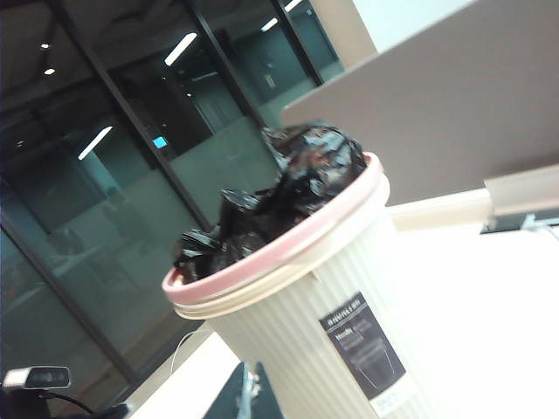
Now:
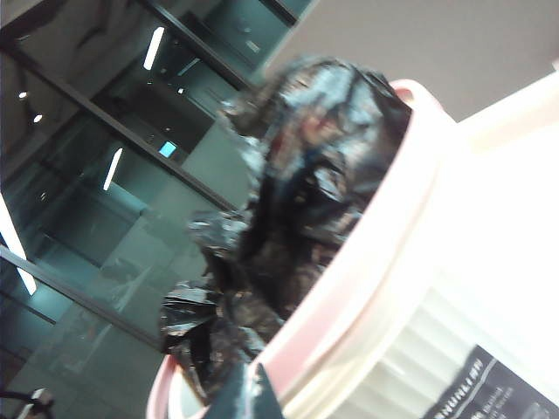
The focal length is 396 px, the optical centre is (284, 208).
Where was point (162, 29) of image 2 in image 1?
[194, 35]
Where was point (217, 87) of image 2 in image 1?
[223, 104]
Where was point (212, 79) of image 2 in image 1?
[222, 96]
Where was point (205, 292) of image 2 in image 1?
[209, 239]
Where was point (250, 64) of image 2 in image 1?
[262, 96]
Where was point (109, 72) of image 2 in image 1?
[131, 55]
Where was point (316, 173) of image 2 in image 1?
[311, 180]
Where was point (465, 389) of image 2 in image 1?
[347, 312]
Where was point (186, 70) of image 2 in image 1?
[201, 78]
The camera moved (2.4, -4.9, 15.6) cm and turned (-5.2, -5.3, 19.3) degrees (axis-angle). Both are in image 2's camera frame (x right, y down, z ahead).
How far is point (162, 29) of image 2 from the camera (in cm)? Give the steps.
Match in image 1: (194, 35)
Lens distortion: small
Corrected for the turn = (194, 35) rotated by (5.2, 5.3, -19.3) degrees = (170, 31)
Parallax in x = 170 − 162 = 8 px, too small to triangulate
Estimated depth ≈ 341.8 cm
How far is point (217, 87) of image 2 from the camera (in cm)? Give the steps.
Match in image 1: (223, 104)
Lens distortion: small
Corrected for the turn = (223, 104) rotated by (5.2, 5.3, -19.3) degrees = (221, 87)
Parallax in x = 221 − 217 = 4 px, too small to triangulate
Estimated depth ≈ 348.0 cm
